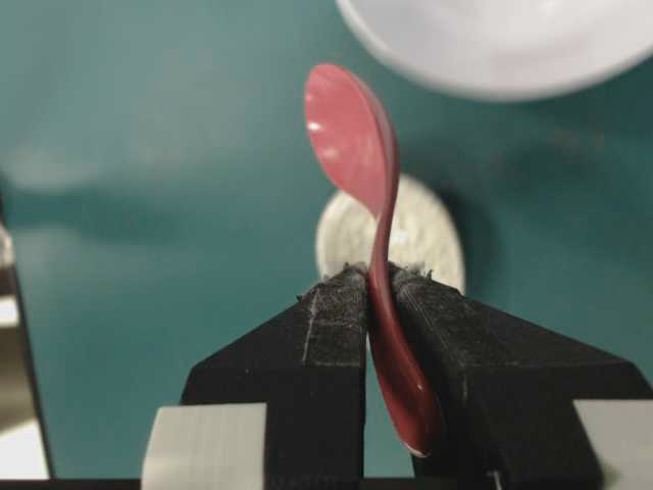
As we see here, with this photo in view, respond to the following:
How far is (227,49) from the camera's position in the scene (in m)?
0.370

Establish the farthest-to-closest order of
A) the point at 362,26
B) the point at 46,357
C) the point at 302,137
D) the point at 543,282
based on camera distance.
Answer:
the point at 46,357, the point at 302,137, the point at 543,282, the point at 362,26

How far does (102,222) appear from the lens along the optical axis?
15.41 inches

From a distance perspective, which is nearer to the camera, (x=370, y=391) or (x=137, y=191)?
(x=370, y=391)

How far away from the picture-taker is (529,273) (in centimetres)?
29.8

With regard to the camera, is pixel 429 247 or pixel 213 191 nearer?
pixel 429 247

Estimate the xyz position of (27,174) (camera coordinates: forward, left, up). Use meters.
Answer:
(0.417, 0.186, 0.051)

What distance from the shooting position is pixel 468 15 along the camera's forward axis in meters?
0.306

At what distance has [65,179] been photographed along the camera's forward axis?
0.405 m

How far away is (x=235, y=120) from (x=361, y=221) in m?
0.104

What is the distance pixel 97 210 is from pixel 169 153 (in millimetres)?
58

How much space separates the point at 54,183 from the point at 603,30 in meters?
0.315

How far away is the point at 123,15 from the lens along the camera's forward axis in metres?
0.400

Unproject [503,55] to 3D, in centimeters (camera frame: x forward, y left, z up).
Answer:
(29.5, -8.1, 8.9)

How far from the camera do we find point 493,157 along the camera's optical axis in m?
0.308

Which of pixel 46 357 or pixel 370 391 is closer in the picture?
pixel 370 391

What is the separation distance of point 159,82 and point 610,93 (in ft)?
0.794

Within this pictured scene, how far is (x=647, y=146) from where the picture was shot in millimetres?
284

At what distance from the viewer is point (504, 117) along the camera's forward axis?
1.010 feet

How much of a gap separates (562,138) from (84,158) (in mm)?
272

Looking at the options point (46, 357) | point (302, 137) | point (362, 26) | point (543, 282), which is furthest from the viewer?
point (46, 357)

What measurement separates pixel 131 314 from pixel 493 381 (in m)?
0.321

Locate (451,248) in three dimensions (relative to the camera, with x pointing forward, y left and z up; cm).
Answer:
(28.4, -5.5, 0.3)
